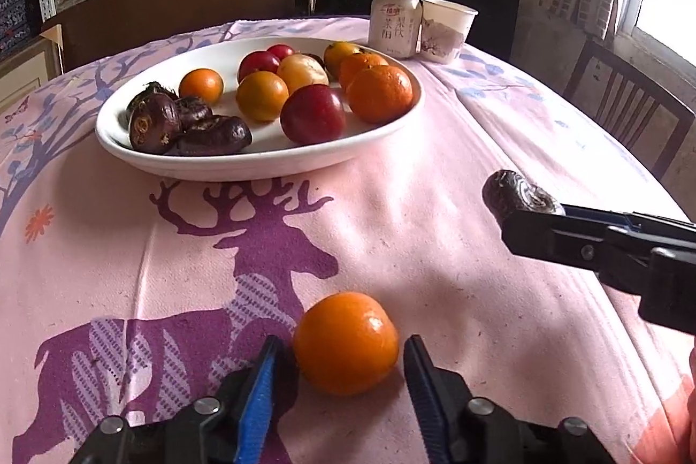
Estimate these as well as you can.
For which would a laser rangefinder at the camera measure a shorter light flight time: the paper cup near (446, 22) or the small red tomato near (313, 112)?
The small red tomato.
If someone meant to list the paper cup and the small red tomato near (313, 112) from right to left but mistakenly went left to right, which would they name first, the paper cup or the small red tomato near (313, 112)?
The small red tomato.
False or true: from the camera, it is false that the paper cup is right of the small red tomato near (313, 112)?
False.
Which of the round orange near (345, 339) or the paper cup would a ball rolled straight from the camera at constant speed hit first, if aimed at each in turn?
The round orange.
